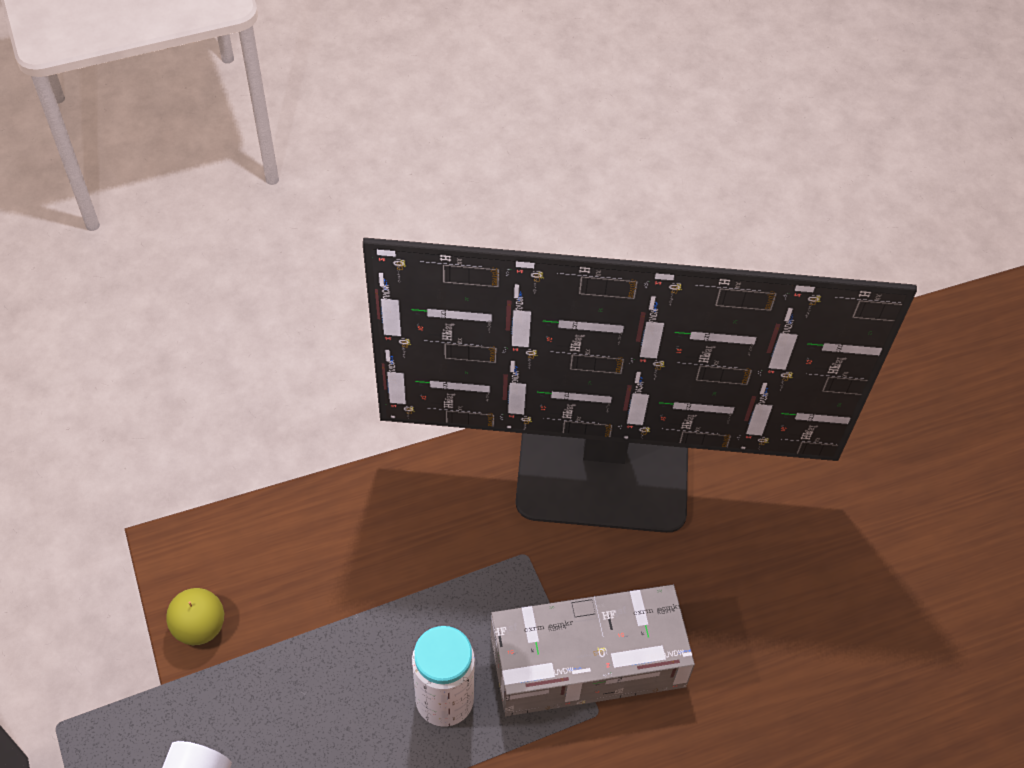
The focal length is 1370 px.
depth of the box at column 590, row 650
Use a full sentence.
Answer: From where the picture was taken, the box at column 590, row 650 is about 5 ft away.
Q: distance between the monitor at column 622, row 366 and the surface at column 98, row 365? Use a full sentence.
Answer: The segment joining the monitor at column 622, row 366 and the surface at column 98, row 365 has a length of 5 ft.
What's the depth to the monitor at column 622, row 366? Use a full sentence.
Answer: Looking through the camera, the monitor at column 622, row 366 is about 5 ft away.
